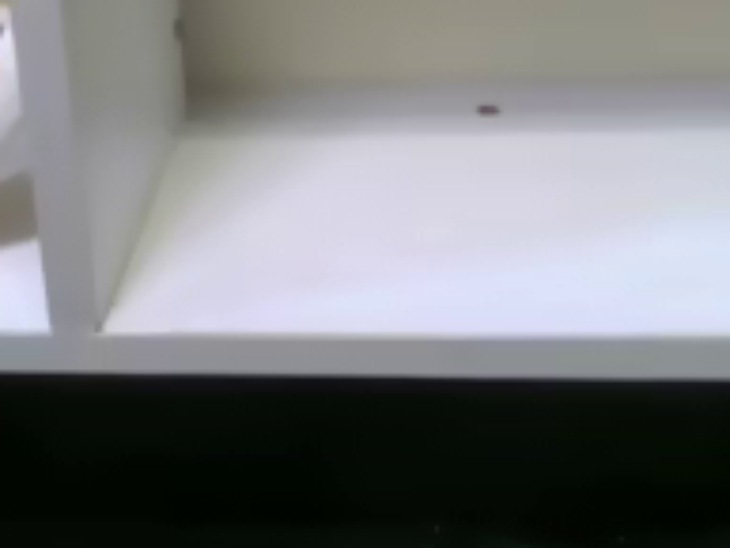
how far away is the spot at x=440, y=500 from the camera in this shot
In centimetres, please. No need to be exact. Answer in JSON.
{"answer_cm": 39}
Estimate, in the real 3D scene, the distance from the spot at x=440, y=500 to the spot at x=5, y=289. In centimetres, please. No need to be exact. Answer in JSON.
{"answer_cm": 15}
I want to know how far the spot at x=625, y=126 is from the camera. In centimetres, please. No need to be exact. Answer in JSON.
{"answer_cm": 43}
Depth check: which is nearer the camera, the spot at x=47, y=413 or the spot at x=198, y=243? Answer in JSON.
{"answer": "spot at x=198, y=243"}
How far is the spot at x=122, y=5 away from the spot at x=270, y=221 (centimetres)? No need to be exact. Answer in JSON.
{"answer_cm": 8}
